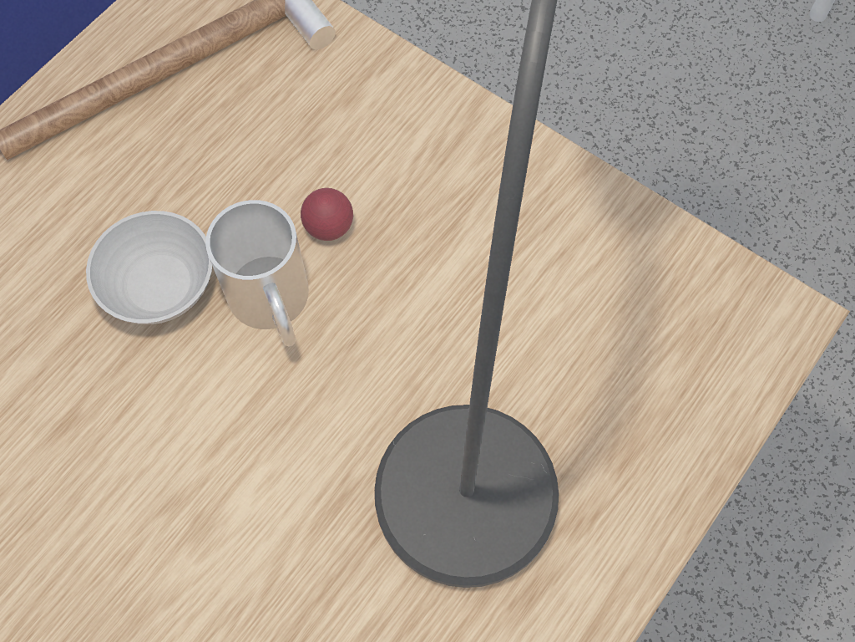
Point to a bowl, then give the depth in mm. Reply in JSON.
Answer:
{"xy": [149, 267], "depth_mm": 855}

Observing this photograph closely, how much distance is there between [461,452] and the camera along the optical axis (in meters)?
0.777

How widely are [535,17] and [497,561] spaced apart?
428 mm

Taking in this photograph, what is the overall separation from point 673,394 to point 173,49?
1.688ft

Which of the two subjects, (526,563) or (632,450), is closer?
(526,563)

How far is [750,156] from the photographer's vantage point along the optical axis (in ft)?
5.404

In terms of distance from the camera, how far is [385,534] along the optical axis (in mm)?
757

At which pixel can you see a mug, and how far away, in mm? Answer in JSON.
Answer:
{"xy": [256, 252], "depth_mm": 849}

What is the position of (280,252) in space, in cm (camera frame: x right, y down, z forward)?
(-11.8, -5.5, 84.8)

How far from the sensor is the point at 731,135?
1.663 m

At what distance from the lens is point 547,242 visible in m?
0.869

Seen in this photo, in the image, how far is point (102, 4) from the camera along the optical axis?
1.190 meters

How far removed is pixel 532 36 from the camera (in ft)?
1.425

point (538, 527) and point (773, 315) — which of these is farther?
point (773, 315)

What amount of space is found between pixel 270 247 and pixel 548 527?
309mm

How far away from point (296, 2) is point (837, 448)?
971 millimetres

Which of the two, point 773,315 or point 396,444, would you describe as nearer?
point 396,444

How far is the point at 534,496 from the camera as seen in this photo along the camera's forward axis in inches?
30.08

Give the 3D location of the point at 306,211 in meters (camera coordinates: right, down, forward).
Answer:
(-0.097, -0.087, 0.840)
